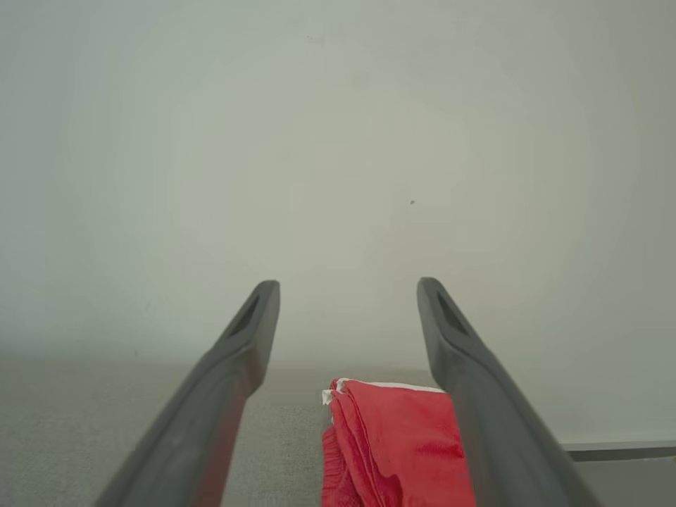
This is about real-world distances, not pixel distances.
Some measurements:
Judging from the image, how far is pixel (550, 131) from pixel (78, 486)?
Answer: Straight line: 69.4 cm.
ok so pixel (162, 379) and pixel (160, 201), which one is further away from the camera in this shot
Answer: It's pixel (160, 201).
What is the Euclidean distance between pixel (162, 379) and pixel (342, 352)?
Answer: Best guess: 29.6 cm.
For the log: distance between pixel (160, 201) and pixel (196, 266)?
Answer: It's about 10.9 cm.
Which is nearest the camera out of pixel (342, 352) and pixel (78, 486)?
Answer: Pixel (78, 486) is in front.
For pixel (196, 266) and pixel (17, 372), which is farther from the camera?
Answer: The farther one is pixel (196, 266).
